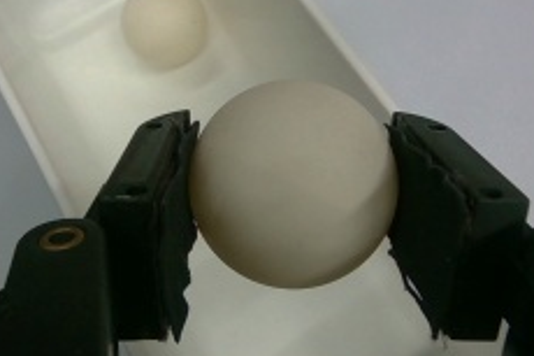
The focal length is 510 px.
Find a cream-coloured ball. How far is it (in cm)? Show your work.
Pixel: (293, 171)
Opposite edges: (191, 184), (395, 184)
Apparent span = 395 - 191 = 204 px
Physical span ≈ 3.7 cm
Depth = focal length × physical span / apparent span = 510 × 3.7 / 204 = 9.2 cm
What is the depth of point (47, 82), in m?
0.245
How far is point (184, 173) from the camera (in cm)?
9.3
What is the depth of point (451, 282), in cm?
7.6
